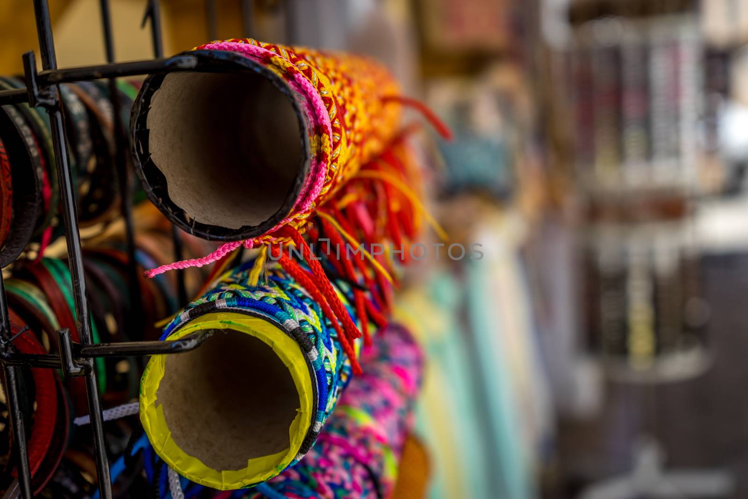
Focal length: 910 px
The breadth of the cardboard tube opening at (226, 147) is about 0.06 m.
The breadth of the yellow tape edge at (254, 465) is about 0.06 m.
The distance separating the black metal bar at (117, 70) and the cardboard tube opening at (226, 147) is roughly 0.06 m.
